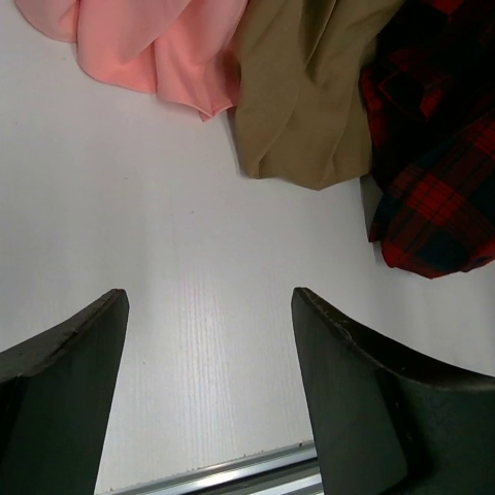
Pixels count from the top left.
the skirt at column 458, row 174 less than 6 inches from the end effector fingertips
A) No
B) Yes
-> A)
